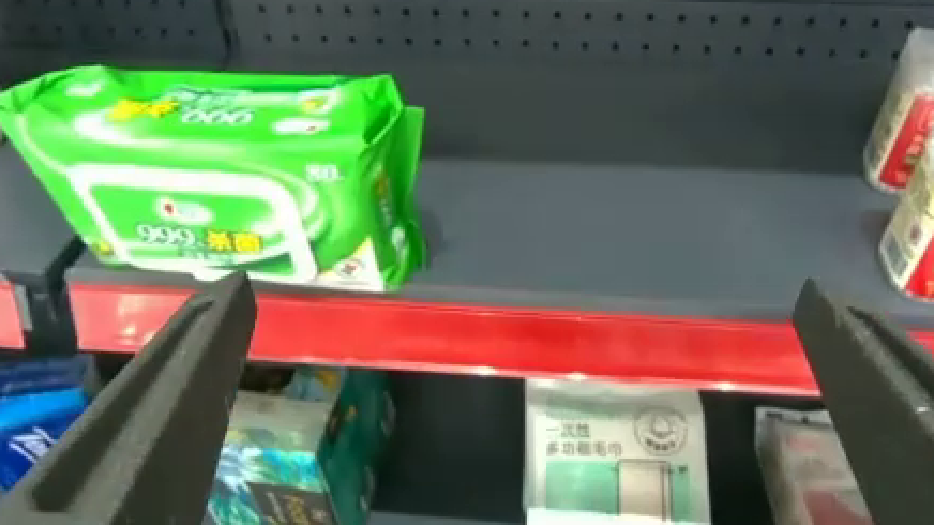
Question: What's the end-to-end length of the green pack (millimetres)? A rough figure will do. Say it as you would aloud.
Answer: one hundred eighty-seven millimetres

Question: Estimate the distance from the camera to the green pack. Report lengths in millimetres. A rough figure will do. Say it as you would aloud.
Answer: three hundred twenty-four millimetres

Question: How much is the width of the green pack (millimetres)? A rough figure will do. Say it as you would aloud.
Answer: one hundred three millimetres

